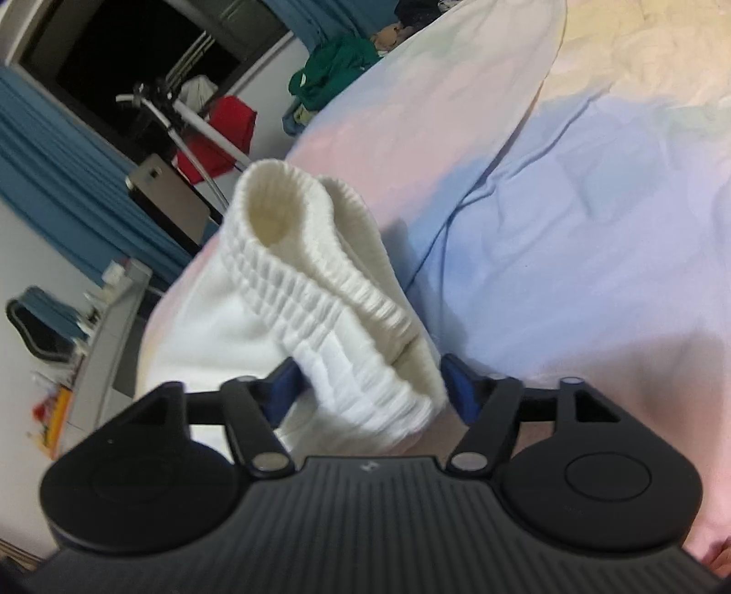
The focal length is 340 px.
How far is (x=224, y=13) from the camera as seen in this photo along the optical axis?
1268 millimetres

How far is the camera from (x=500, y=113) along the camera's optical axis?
25.7cm

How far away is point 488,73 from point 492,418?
1.199ft

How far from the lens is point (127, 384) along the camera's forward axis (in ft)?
4.163

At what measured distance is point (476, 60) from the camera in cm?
33.0

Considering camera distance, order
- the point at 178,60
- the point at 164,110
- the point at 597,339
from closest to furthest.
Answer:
the point at 597,339 < the point at 164,110 < the point at 178,60

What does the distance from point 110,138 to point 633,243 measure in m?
2.433

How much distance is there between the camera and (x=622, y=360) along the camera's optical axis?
0.371ft

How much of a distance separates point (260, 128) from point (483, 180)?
5.774 ft

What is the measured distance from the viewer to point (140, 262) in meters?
1.788

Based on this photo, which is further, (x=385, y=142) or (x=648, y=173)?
(x=385, y=142)

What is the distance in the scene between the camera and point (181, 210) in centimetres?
106.0

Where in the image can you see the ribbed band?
[320, 283]

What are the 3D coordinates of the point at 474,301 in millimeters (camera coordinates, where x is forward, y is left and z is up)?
(183, -56, -7)

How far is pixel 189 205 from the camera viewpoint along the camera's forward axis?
1.129 metres

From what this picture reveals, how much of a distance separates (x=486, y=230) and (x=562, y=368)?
104 millimetres

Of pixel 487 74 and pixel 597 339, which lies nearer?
pixel 597 339

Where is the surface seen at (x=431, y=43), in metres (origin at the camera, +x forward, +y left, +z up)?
(0.431, -0.094, 0.387)
